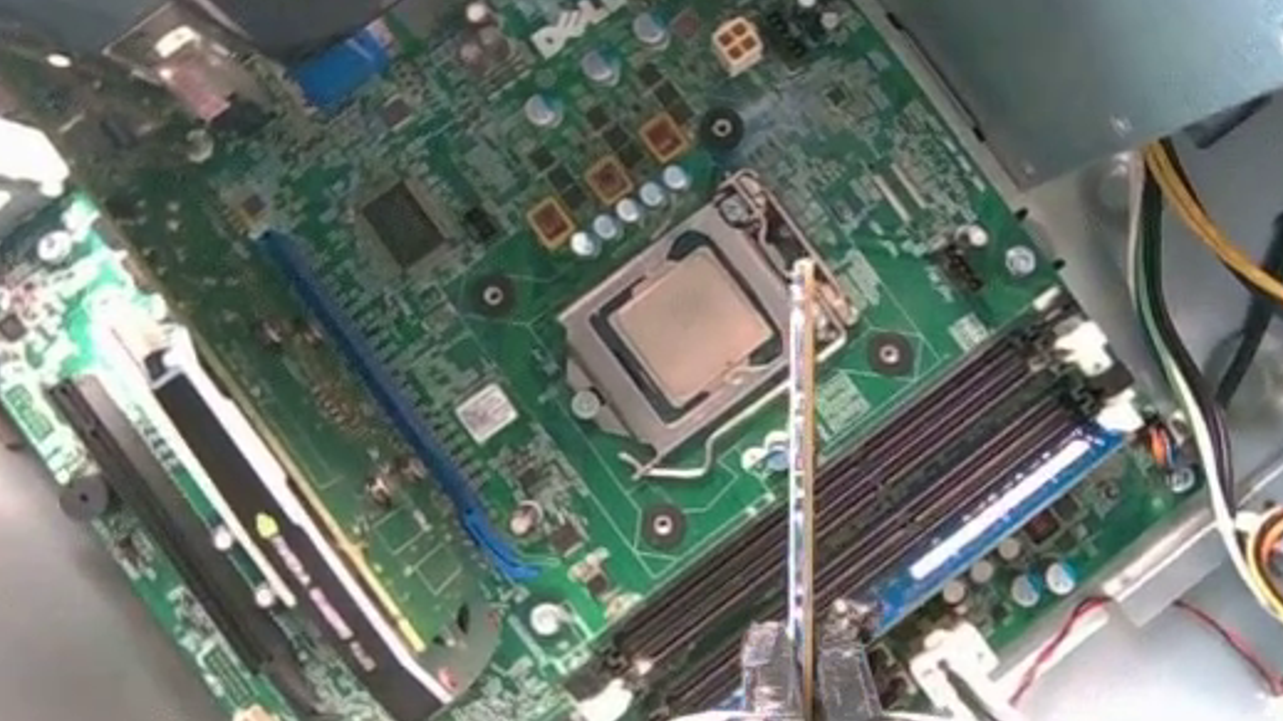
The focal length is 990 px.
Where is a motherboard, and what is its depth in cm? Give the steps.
Position in the image: (390, 338)
Edges: (61, 496), (981, 170)
Span in the image = √((981 − 61)² + (496 − 170)²) = 976 px
True span ≈ 25.1 cm
Distance from the camera = focal length × true span / span in the image = 990 × 25.1 / 976 = 25.5 cm
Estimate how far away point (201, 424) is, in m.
0.187
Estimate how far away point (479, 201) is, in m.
0.260
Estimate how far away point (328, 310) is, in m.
0.250
